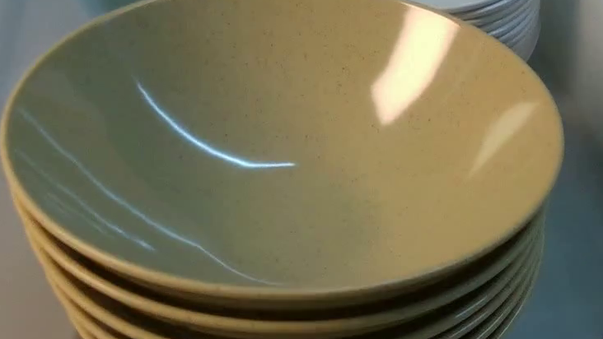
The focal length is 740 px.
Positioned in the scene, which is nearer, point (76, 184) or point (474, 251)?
point (474, 251)

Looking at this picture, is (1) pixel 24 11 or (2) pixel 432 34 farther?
(1) pixel 24 11

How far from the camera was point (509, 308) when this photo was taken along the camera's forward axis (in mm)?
279

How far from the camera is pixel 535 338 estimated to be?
37.8 centimetres

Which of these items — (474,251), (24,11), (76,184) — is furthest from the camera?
(24,11)

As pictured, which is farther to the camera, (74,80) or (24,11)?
(24,11)

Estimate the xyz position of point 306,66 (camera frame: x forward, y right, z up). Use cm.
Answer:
(38.9, 0.3, 5.4)

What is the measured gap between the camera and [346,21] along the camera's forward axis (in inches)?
15.12

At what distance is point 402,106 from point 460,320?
0.148 metres

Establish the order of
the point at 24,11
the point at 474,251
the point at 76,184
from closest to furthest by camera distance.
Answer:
the point at 474,251, the point at 76,184, the point at 24,11

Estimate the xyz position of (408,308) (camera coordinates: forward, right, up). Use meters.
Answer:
(0.238, 0.034, -0.045)

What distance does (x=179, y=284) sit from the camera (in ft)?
0.744

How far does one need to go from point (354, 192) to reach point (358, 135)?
1.21 inches

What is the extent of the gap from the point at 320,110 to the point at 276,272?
92mm

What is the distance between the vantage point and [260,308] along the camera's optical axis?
232mm

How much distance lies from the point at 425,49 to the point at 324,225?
3.98 inches

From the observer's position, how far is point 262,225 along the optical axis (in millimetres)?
372

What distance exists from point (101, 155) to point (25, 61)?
0.143m

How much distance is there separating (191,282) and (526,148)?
153 mm

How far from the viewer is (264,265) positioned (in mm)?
354

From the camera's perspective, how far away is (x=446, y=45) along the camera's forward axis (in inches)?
14.21

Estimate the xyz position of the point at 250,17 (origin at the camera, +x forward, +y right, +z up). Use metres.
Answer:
(0.383, -0.025, 0.077)

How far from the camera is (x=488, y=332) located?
0.899 ft
